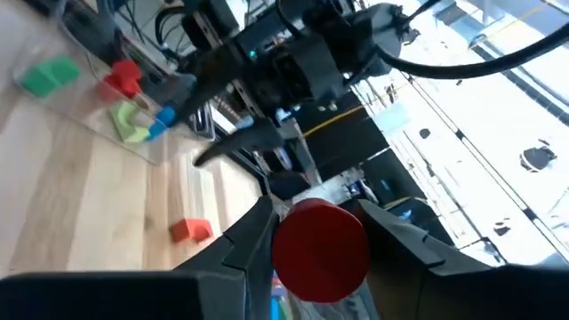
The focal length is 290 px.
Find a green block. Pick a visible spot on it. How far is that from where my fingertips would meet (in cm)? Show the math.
Where the fingertips would meet: pixel (319, 210), depth ≈ 10.9 cm
Green block: pixel (56, 72), depth ≈ 35.5 cm
Forward = object depth - fingertip depth = 35.5 - 10.9 = 24.6 cm
Right of the fingertips ≈ -30.2 cm
Down from the fingertips ≈ -12.9 cm
Distance = √(forward² + right² + down²) = √(24.6² + (-30.2)² + (-12.9)²) = 41.0 cm
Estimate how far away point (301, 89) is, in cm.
25.3
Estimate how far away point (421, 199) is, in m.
2.929
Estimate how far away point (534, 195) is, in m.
3.145
